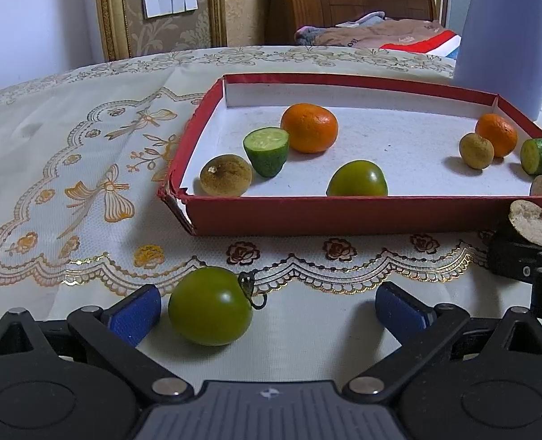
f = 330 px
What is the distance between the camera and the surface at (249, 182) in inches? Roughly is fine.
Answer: 8
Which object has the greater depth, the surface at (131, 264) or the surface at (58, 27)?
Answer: surface at (58, 27)
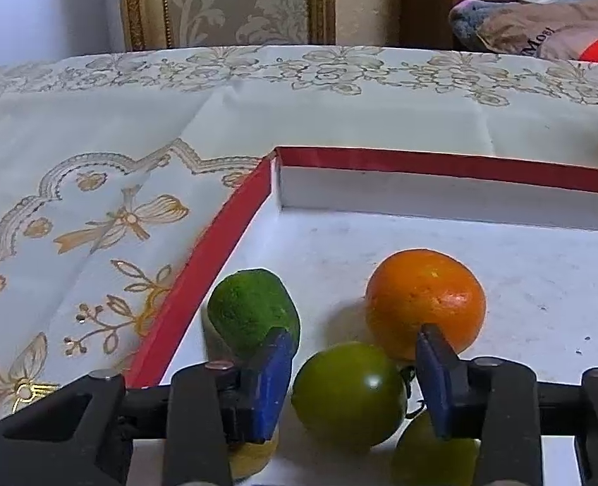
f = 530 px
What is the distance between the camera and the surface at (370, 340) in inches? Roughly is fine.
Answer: 8
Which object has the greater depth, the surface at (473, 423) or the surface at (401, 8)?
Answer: surface at (401, 8)
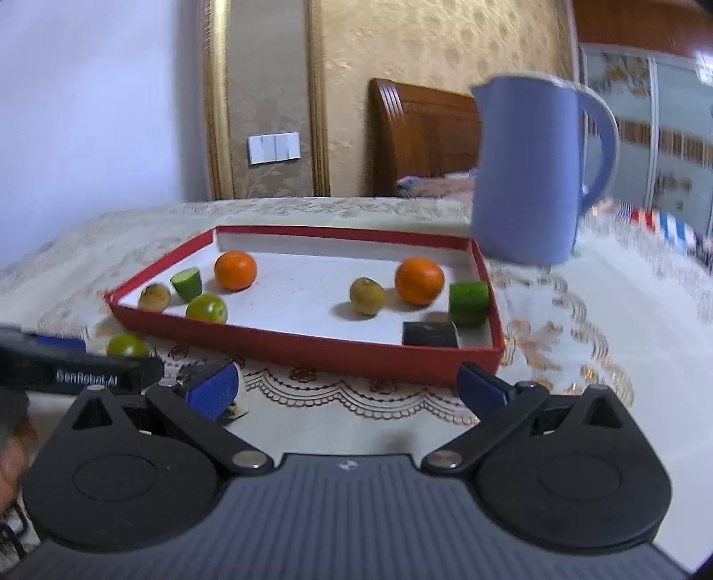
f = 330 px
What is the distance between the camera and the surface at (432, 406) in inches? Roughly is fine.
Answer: 7
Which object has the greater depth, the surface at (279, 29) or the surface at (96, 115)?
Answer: surface at (279, 29)
